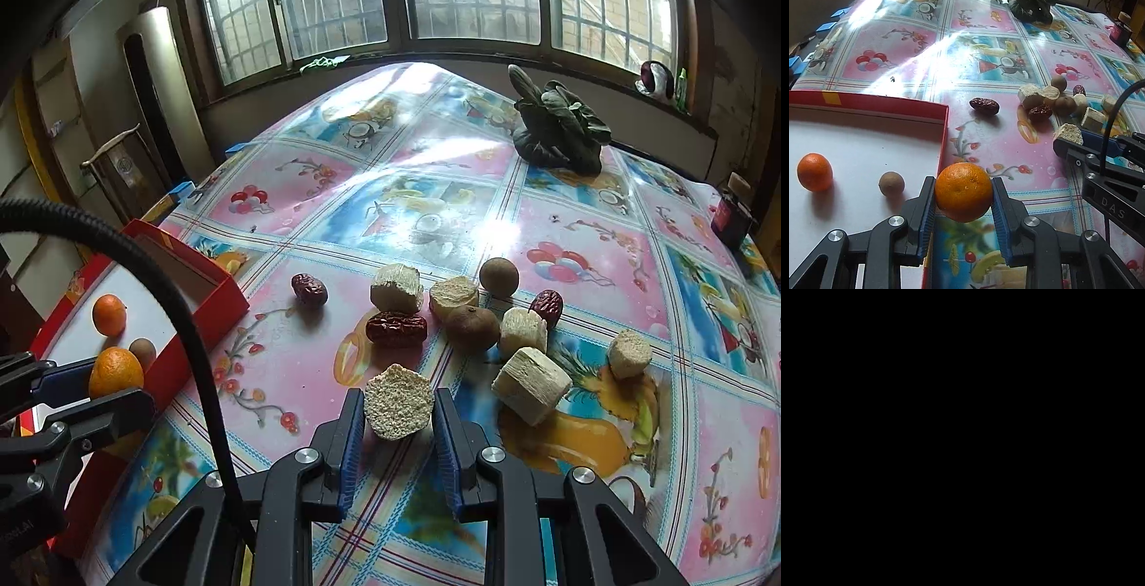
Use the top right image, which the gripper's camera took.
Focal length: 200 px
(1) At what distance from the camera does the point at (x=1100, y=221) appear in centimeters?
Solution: 16.2 cm
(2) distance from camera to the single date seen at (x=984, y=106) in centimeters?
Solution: 21.4 cm
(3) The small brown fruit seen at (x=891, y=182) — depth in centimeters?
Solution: 15.0 cm
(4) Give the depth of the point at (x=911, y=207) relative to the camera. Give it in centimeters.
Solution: 9.0 cm
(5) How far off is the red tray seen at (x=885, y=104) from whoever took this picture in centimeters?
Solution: 19.2 cm
